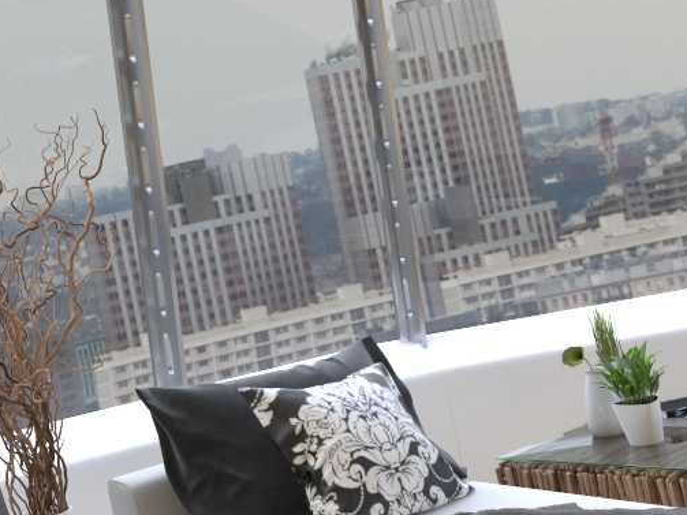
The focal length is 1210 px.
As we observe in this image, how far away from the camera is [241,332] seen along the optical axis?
590 cm

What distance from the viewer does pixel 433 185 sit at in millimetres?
6032

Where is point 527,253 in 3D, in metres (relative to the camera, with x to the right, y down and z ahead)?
(0.90, -0.02, 6.11)

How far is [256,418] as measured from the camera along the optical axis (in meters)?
4.06

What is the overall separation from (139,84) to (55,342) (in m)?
1.27

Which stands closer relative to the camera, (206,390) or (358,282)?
(206,390)

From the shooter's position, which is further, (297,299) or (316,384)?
(297,299)

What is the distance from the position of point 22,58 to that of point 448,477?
8.45 ft

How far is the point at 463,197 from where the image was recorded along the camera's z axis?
19.8ft

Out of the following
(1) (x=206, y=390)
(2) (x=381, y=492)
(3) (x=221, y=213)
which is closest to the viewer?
(2) (x=381, y=492)

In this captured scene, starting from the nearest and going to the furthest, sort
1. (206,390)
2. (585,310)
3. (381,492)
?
(381,492), (206,390), (585,310)

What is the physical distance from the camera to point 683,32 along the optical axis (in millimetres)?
5685

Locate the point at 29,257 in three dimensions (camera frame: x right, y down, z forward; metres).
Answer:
(-1.41, 0.00, 5.34)

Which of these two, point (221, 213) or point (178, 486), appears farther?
point (221, 213)

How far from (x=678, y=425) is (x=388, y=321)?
6.28ft

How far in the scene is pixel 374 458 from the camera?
387 cm

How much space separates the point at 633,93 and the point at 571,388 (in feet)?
4.60

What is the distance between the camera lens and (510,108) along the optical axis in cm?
587

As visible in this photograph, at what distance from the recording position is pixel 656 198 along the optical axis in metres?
5.96

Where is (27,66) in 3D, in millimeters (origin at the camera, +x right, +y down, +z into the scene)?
(-1368, -830, 5131)

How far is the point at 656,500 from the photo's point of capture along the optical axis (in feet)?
13.5

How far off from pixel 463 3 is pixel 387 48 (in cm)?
47

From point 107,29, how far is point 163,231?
93 cm
